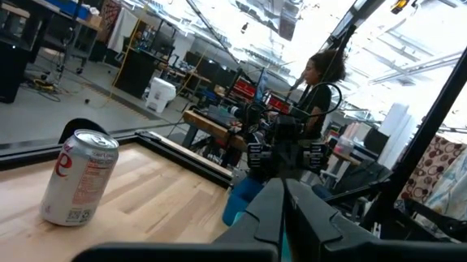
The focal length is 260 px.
[request] Length of the can located at (87, 159) (longest side)?
A. 130 millimeters
B. 76 millimeters
C. 44 millimeters
[reply] A
